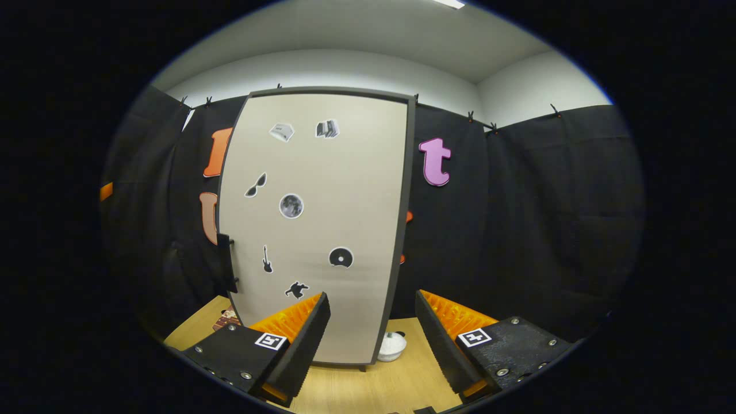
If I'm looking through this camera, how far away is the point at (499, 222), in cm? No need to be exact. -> ~85 centimetres
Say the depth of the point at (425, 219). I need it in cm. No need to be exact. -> ~88 centimetres
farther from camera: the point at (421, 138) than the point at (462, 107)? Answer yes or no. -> no
